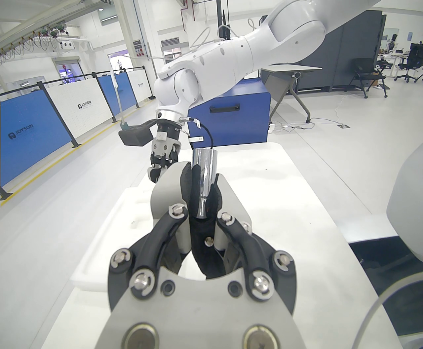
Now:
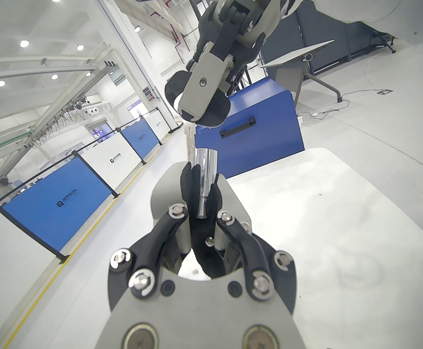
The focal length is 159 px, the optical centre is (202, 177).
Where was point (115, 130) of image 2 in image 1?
[90, 74]
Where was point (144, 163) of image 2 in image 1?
[114, 120]
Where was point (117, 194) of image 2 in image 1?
[78, 144]
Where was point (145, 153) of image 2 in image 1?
[118, 110]
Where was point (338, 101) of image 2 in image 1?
[306, 121]
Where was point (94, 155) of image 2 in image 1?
[60, 95]
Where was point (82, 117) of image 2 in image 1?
[53, 48]
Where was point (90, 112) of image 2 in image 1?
[63, 44]
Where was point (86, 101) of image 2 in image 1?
[65, 31]
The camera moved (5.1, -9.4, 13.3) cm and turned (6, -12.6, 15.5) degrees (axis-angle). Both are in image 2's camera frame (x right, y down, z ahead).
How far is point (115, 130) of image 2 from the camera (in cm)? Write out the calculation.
Match in image 1: (90, 74)
Lens distortion: too large to triangulate
Depth by eye ≈ 410.8 cm
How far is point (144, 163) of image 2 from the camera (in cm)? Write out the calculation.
Match in image 1: (114, 120)
Lens distortion: small
Corrected for the turn = (114, 120) rotated by (-6, 12.6, -15.5) degrees = (148, 160)
Parallax in x = 148 − 144 = 4 px, too small to triangulate
Depth by eye ≈ 450.3 cm
